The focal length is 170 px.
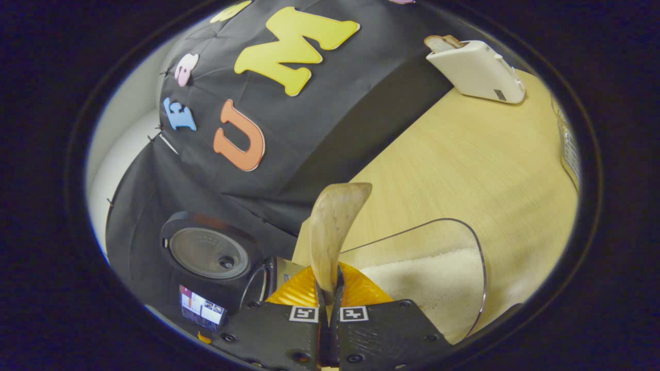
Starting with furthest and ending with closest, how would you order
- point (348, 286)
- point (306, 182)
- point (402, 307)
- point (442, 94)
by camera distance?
point (306, 182)
point (442, 94)
point (348, 286)
point (402, 307)

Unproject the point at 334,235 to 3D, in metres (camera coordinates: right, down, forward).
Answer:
(0.004, 0.022, 0.094)

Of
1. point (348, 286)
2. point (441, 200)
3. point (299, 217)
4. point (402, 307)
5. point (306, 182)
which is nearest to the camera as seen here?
point (402, 307)

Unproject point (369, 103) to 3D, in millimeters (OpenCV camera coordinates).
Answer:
(125, -331, 424)

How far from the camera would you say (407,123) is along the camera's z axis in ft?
1.504

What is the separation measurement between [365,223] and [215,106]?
768 mm

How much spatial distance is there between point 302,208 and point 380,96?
2.319 ft

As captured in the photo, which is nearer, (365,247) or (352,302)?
(352,302)

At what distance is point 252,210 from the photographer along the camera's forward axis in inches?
38.39

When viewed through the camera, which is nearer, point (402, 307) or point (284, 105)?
point (402, 307)

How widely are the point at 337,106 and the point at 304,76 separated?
0.518ft

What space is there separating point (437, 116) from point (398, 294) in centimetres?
51.5

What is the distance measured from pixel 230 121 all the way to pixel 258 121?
144mm

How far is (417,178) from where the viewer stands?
1.137 feet

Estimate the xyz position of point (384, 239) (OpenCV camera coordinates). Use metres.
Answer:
(0.120, 0.092, 0.338)

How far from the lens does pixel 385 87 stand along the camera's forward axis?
1.211 ft

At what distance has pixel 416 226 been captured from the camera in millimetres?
284

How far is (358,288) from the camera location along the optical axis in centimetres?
9.6

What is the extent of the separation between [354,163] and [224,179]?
71.6 cm

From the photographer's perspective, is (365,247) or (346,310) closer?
(346,310)

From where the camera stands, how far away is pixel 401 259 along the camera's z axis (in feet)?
0.877

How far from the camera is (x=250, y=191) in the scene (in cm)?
85.8

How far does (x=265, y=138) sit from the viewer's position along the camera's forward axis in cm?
59.0
